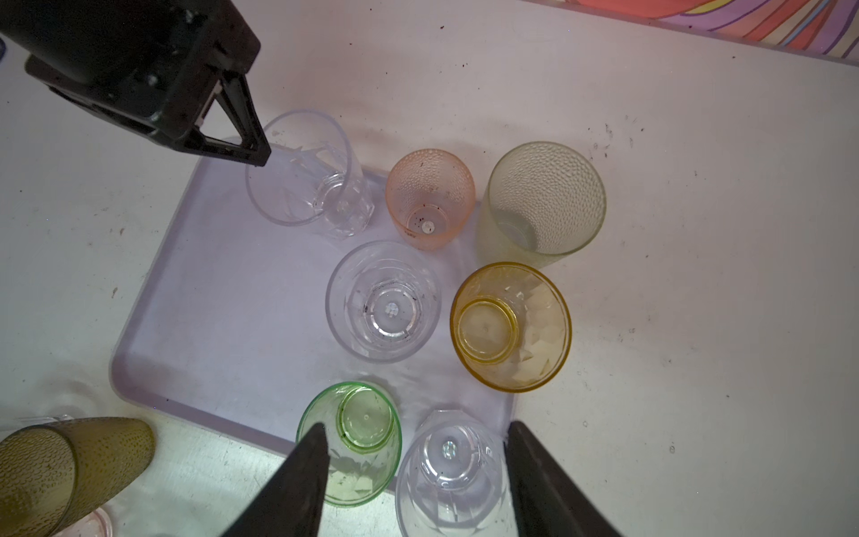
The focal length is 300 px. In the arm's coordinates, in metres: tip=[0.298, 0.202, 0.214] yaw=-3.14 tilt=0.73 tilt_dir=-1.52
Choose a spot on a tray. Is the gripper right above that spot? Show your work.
Tray: pixel (228, 353)
Where the gripper would land: (417, 383)
Error right in the image ≈ -0.186 m
Error up in the image ≈ 0.026 m
Image right, in the arm's axes = (cos(yaw), sin(yaw)) = (cos(-3.14), sin(-3.14)) = (-1.000, -0.002)
Image up, in the arm's axes = (-sin(yaw), cos(yaw)) = (0.002, -1.000)
Move = error right × image right + error up × image up = -0.186 × (-1.000, -0.002) + 0.026 × (0.002, -1.000) = (0.186, -0.026) m
Target = tip + move = (0.298, 0.202) + (0.186, -0.026) = (0.484, 0.176) m
Length of the move = √(0.186² + (-0.026)²) = 0.188 m
Lined up (within 0.02 m)? 0.188 ≥ 0.02, so no
